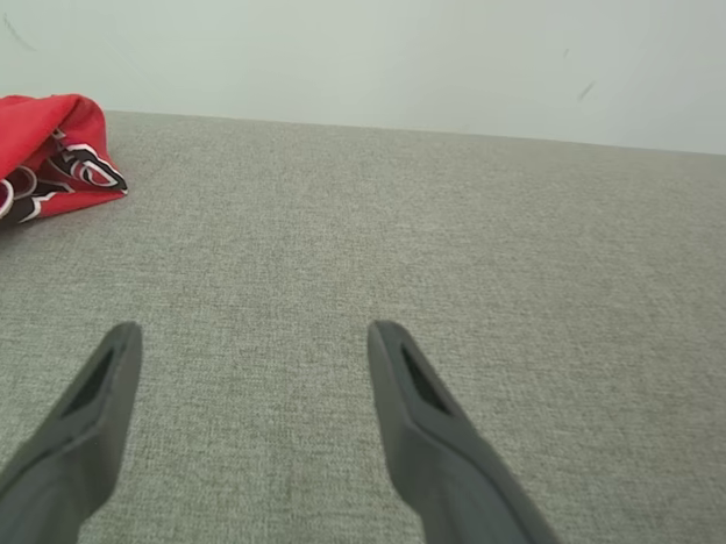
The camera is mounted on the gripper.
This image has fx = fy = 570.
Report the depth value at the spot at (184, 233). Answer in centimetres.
25
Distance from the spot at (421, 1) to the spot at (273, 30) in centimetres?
14
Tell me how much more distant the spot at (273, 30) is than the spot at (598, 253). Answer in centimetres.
26
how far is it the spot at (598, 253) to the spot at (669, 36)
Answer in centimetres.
42
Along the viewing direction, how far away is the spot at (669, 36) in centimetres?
60
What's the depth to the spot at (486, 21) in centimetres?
57
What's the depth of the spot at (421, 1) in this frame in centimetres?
56
